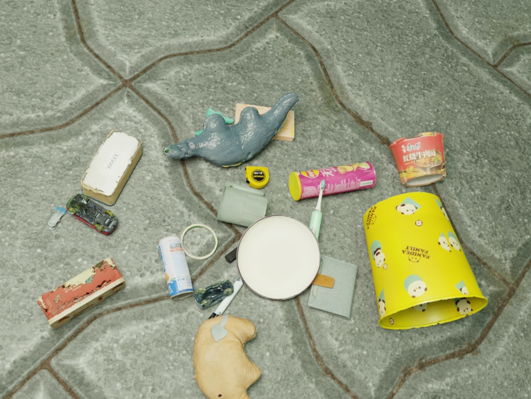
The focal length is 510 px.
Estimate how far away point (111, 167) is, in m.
1.158
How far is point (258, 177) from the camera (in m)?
1.246
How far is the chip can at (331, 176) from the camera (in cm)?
127.2
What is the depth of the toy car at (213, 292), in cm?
112.0
